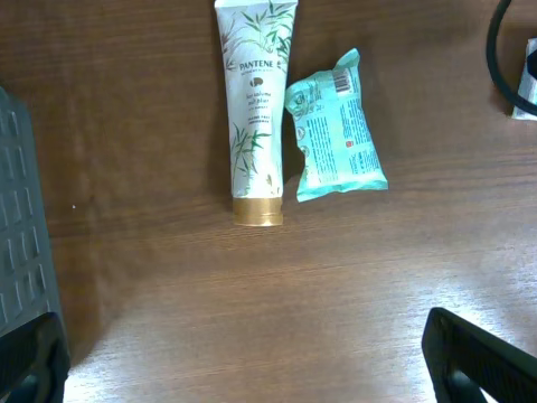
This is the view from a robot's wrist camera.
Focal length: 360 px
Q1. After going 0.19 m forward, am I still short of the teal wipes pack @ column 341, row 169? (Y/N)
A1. Y

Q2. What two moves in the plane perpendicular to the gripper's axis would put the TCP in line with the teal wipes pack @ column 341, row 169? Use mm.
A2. right: 87, down: 48

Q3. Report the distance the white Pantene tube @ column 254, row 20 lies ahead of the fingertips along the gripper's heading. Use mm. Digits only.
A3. 295

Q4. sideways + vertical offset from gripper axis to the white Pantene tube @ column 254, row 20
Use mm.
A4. right: 7, up: 75

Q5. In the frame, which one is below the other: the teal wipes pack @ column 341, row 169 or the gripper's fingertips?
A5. the gripper's fingertips

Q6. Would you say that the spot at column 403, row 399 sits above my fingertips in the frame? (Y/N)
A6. N

